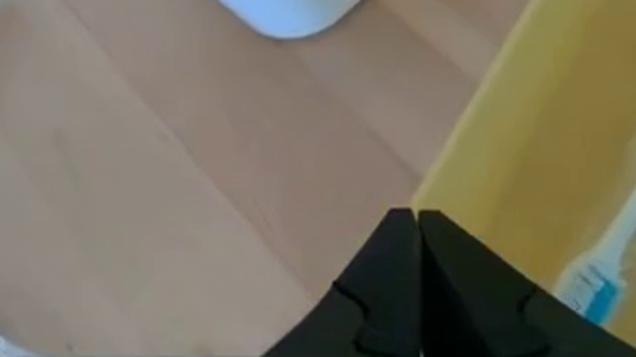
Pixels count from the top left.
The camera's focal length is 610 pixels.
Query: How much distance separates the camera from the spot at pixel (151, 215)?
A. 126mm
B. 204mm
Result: B
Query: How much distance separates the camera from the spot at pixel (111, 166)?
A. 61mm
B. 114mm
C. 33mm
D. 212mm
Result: D
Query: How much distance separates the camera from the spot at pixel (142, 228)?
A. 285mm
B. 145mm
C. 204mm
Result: C
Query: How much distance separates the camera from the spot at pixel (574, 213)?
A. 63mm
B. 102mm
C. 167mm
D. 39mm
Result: C
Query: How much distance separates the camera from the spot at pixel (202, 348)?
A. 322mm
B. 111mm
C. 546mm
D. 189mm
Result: D
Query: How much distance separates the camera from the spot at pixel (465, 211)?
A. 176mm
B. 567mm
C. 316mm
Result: A
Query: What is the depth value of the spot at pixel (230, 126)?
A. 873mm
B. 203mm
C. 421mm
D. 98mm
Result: B
